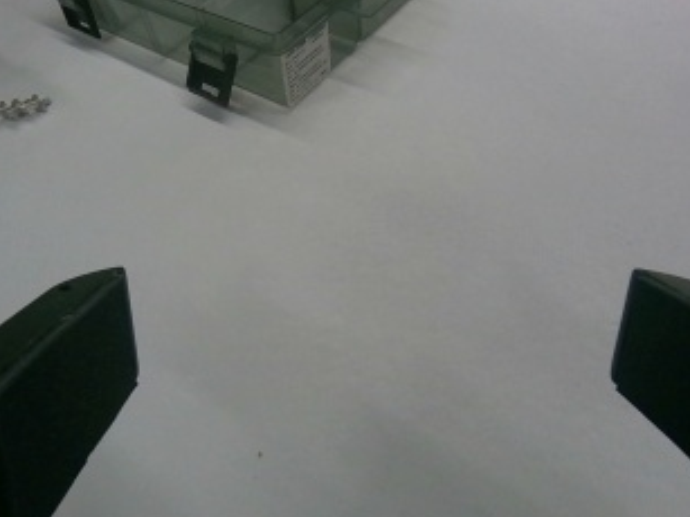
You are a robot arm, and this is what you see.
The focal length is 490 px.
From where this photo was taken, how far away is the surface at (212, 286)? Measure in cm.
Its depth is about 19.2 centimeters.
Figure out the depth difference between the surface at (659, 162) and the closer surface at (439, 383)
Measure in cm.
It's 4.8 centimeters deeper.
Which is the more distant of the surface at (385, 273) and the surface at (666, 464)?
I think the surface at (385, 273).
